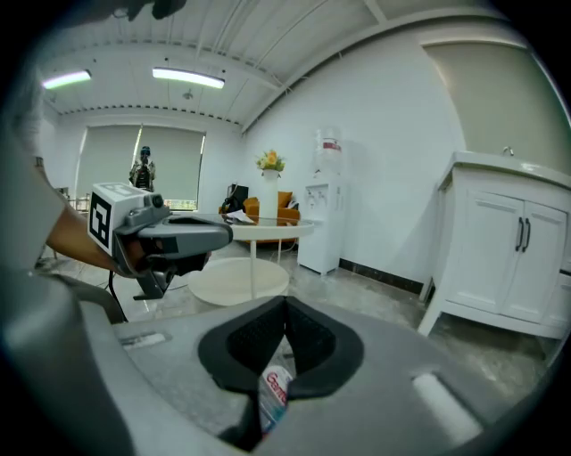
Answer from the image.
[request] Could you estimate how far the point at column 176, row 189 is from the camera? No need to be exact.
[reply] 2.8 m
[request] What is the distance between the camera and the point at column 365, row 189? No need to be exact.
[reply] 1.1 m
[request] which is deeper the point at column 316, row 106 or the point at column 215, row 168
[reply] The point at column 215, row 168
